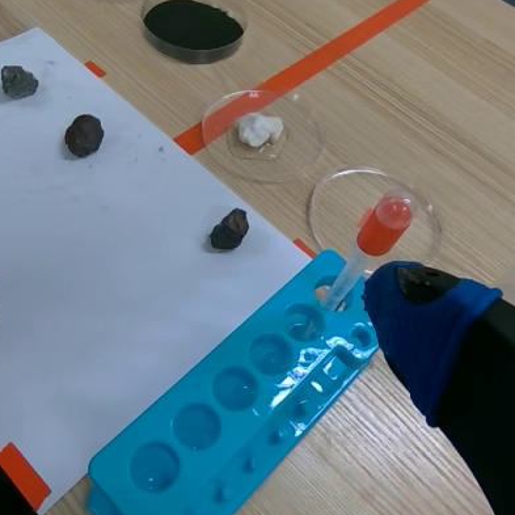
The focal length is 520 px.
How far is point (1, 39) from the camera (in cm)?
39.8
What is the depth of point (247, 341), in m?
0.279
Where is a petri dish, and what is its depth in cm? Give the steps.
Position in the image: (283, 160)
Edges: (202, 136), (321, 136)
Size in the image = 321 - 202 = 119 px
Physical size ~ 9.1 cm
Distance = focal length * physical size / size in the image = 520 * 9.1 / 119 = 39.8 cm
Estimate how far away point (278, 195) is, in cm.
35.7
